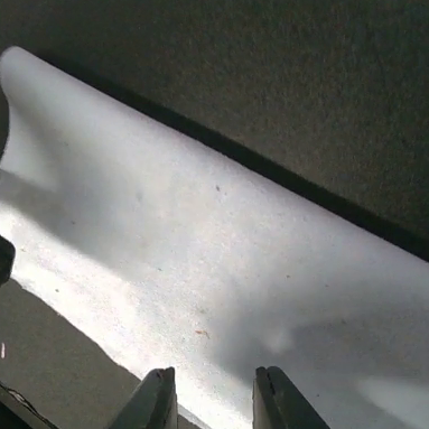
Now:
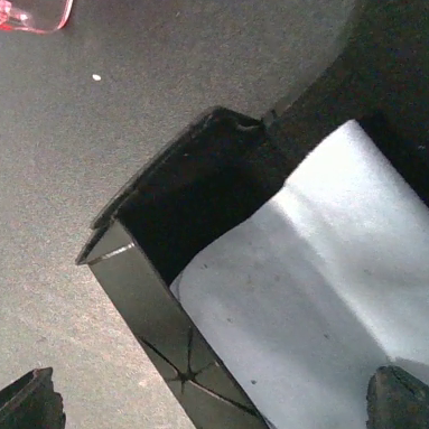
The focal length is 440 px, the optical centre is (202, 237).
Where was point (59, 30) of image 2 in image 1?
out of view
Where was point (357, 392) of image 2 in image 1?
moved
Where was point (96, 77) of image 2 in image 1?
out of view
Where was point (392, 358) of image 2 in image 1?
moved
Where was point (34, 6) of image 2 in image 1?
out of view
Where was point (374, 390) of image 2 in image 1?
on the gripper
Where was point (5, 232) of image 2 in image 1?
out of view
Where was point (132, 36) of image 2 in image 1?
out of view
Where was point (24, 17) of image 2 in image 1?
out of view
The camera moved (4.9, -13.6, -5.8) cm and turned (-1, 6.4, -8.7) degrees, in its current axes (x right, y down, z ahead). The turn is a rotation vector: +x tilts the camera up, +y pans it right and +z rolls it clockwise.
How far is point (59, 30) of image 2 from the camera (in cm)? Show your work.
Same point in image 1: out of view, so can't triangulate
Estimated depth ≈ 12.5 cm
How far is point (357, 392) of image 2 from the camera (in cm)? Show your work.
Same point in image 1: it moved, so can't triangulate
Estimated depth ≈ 9.3 cm
